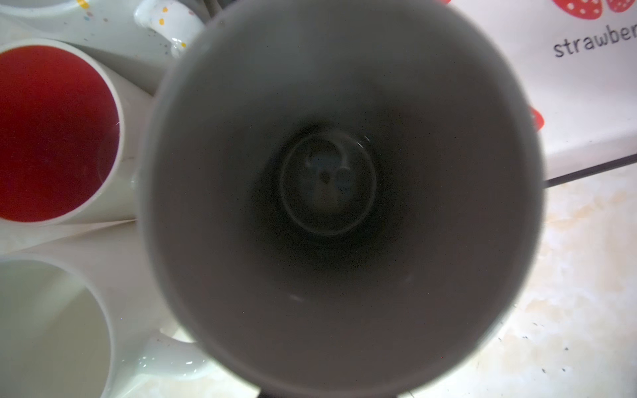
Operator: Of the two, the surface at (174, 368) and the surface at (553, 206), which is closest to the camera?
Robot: the surface at (174, 368)
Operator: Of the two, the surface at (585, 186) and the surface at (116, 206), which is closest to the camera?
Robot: the surface at (116, 206)
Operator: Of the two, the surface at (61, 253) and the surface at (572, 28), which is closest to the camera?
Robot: the surface at (61, 253)
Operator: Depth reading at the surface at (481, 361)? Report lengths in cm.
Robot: 18.4 cm
